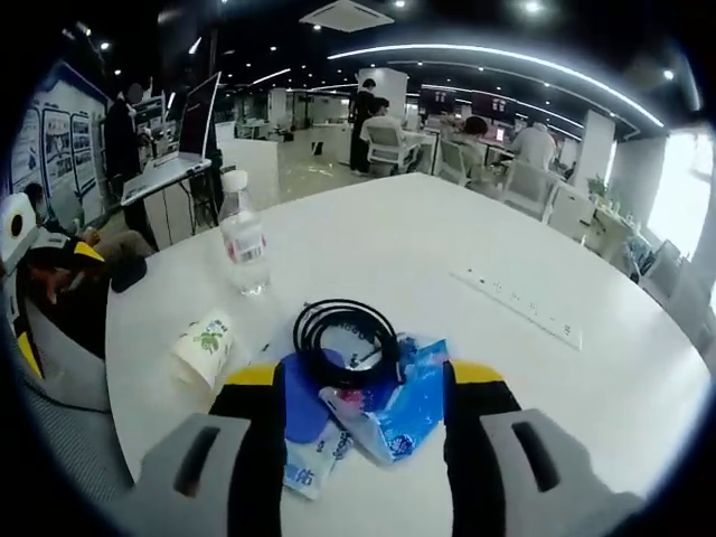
Can you measure the packet at 396,408 to the cup at 204,347?
Just about 19.2 cm.

What depth does the camera see the packet at 396,408 at?
Looks like 18.3 cm.

closest to cam between the cup at 204,347 and the white strip at 521,308?
The closer one is the cup.

Find the depth of the disc at 300,399.
The depth is 19.7 cm.

distance from camera to the spot at 242,168?
It's about 164.8 cm away.

Quick one: how much further out is the spot at 469,141 than the bottle at 243,241?
149.2 cm.

Give the depth of the spot at 260,81 relative to the camera.
Somewhere near 393.5 cm.

Compute the depth of the spot at 375,138 in camera coordinates.
The camera is 262.9 cm from the spot at 375,138.

